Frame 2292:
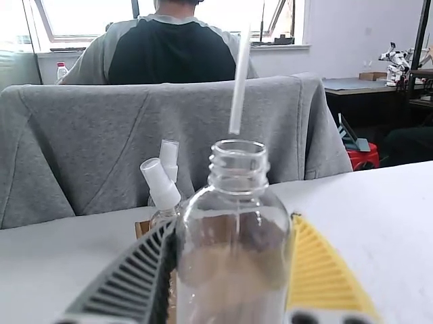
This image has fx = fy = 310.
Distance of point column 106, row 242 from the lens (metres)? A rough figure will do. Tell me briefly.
The camera depth at point column 106, row 242 is 0.36 metres.
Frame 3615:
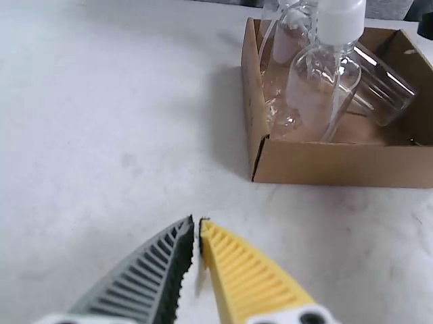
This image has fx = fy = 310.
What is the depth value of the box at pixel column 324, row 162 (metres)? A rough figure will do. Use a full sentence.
In camera coordinates, the box at pixel column 324, row 162 has a depth of 0.24 metres.
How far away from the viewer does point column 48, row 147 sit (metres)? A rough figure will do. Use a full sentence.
Along the camera's viewing axis, point column 48, row 147 is 0.28 metres out.
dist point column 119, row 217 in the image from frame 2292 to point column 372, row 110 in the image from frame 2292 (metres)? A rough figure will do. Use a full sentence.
As the crow flies, point column 119, row 217 in the image from frame 2292 to point column 372, row 110 in the image from frame 2292 is 1.95 metres.
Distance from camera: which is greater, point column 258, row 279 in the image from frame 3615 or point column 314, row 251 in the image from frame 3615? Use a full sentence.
From the camera's viewpoint, the farther of point column 258, row 279 in the image from frame 3615 and point column 314, row 251 in the image from frame 3615 is point column 314, row 251 in the image from frame 3615.
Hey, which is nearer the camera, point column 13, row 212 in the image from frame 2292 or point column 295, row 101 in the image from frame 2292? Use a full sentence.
Between point column 13, row 212 in the image from frame 2292 and point column 295, row 101 in the image from frame 2292, the one more in the foreground is point column 13, row 212 in the image from frame 2292.
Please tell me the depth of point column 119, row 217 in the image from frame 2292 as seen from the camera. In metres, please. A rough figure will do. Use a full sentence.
From where the picture was taken, point column 119, row 217 in the image from frame 2292 is about 0.41 metres away.
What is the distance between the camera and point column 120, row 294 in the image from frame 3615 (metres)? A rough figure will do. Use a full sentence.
The z-distance from the camera to point column 120, row 294 in the image from frame 3615 is 0.09 metres.
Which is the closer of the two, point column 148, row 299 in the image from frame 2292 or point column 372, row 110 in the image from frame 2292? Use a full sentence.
Comparing how far point column 148, row 299 in the image from frame 2292 and point column 372, row 110 in the image from frame 2292 are from the camera, the nearer is point column 148, row 299 in the image from frame 2292.
